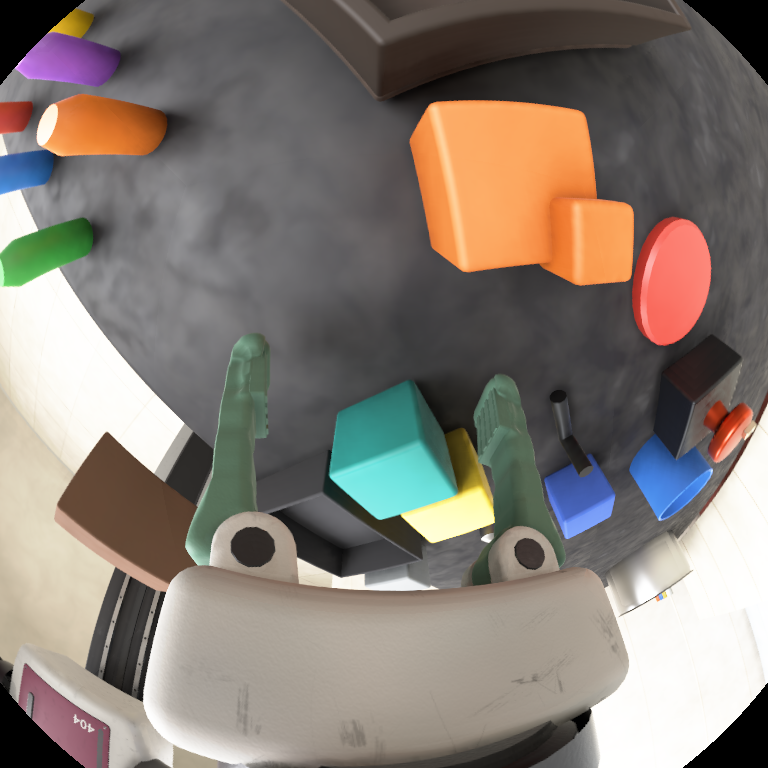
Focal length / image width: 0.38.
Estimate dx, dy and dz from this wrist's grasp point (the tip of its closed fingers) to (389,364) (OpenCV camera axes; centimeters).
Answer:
(0.5, -0.8, 2.0)

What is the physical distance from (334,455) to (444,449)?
0.199 ft

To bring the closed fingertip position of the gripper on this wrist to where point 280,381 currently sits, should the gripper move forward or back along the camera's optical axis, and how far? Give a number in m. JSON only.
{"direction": "forward", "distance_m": 0.024}

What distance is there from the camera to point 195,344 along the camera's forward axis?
0.143m

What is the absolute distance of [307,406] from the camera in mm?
170

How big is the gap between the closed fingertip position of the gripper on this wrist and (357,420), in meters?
0.031

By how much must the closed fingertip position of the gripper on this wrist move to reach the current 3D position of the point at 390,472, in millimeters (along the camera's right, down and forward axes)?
(5, 43, -6)

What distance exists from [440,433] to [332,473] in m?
0.069

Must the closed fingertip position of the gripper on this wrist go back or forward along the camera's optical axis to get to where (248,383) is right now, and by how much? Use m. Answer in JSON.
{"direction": "back", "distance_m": 0.041}

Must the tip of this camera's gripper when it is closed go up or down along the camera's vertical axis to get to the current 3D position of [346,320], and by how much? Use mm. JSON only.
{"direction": "up", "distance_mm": 29}

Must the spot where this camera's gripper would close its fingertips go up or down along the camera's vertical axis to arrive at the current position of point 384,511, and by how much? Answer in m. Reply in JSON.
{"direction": "down", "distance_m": 0.072}

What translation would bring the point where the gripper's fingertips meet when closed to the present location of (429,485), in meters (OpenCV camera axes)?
(0.024, 0.052, 0.001)

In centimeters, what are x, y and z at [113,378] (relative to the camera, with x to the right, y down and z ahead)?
(-151.7, -3.1, 114.9)

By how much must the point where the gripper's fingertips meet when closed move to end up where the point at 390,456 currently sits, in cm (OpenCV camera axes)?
(0.5, 3.4, -1.2)

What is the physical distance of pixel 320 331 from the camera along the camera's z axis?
144 millimetres

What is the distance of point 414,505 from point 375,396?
0.064 meters

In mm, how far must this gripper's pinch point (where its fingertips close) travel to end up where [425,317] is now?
38

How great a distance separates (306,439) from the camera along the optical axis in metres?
0.186

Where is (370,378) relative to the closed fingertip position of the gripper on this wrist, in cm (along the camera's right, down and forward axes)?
(-0.6, -0.1, 2.5)

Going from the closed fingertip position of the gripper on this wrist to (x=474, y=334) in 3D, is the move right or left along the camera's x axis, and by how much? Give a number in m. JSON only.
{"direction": "right", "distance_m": 0.049}
